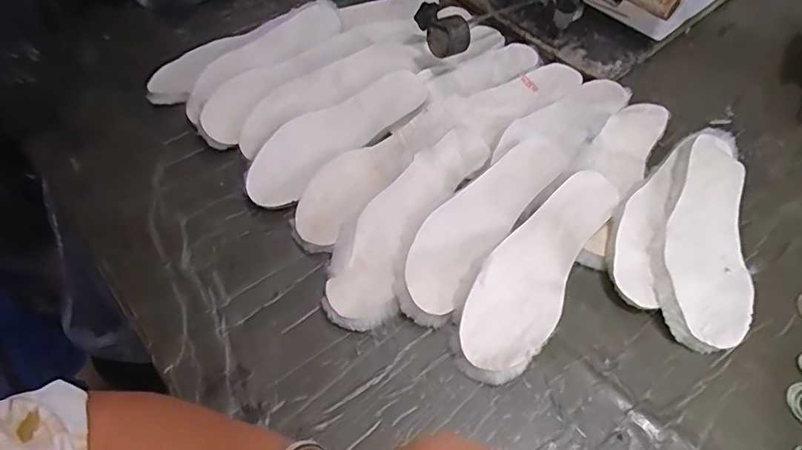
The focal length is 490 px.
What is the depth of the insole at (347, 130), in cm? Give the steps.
Edges: (247, 196), (409, 71)
Actual span ≈ 25.6 cm
Apparent span = √((409 - 247)² + (196 - 71)²) = 205 px
Distance from the camera = focal length · actual span / apparent span = 490 · 25.6 / 205 = 61.2 cm
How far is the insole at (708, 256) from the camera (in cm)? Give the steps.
Edges: (699, 133), (714, 351)
Actual span ≈ 23.9 cm
Apparent span = √((714 - 699)² + (351 - 133)²) = 219 px
Distance from the camera = focal length · actual span / apparent span = 490 · 23.9 / 219 = 53.5 cm
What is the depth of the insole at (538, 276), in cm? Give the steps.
Edges: (587, 170), (480, 381)
Actual span ≈ 24.9 cm
Apparent span = √((587 - 480)² + (381 - 170)²) = 237 px
Distance from the camera = focal length · actual span / apparent span = 490 · 24.9 / 237 = 51.5 cm
